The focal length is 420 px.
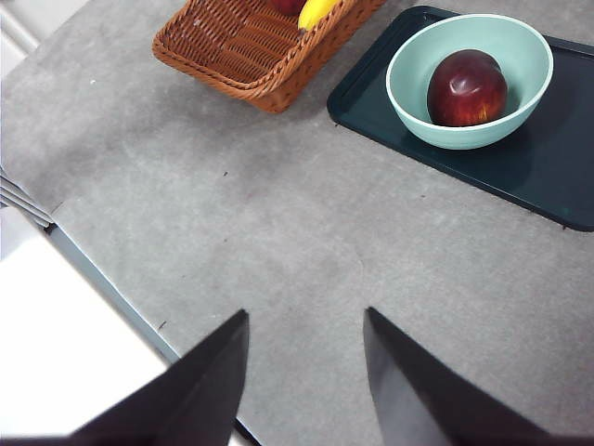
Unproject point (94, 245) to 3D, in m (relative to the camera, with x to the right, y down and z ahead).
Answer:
(-0.216, 0.025, 0.433)

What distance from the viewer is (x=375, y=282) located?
1.066 feet

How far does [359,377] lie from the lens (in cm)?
29.7

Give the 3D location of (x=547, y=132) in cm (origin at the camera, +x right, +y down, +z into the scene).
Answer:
(19.6, -7.2, 34.0)

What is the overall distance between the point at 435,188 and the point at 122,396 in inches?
12.24

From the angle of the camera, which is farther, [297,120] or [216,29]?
[216,29]

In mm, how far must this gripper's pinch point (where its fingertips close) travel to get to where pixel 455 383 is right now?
51

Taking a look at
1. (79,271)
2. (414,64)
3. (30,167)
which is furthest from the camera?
(30,167)

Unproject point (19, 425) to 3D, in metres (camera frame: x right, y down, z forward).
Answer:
(-0.248, 0.176, 0.361)

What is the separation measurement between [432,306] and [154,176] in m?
0.32

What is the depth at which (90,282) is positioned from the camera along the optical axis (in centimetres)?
41.6

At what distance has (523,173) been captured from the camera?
1.076ft

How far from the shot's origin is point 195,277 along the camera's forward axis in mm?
377

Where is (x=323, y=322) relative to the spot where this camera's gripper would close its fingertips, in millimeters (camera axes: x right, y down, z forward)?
(14, 48, 199)

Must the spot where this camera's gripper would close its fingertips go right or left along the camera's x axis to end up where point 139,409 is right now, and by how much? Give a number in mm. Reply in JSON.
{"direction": "left", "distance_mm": 30}

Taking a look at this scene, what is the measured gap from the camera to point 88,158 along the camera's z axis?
0.50 meters

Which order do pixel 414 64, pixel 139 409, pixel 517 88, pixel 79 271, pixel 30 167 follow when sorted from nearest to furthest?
pixel 139 409, pixel 517 88, pixel 414 64, pixel 79 271, pixel 30 167

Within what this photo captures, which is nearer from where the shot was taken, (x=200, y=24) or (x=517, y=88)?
(x=517, y=88)

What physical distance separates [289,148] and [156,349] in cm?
22.2

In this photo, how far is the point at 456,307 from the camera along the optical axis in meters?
0.30

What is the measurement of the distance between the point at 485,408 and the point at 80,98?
62.9 cm

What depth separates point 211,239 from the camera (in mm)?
392

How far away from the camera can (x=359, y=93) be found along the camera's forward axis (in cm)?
41.9

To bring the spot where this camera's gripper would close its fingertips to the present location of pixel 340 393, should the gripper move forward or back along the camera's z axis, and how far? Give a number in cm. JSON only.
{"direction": "forward", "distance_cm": 17.2}

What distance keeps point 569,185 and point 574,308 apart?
94mm

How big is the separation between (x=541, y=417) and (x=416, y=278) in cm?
11.5

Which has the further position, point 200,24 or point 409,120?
point 200,24
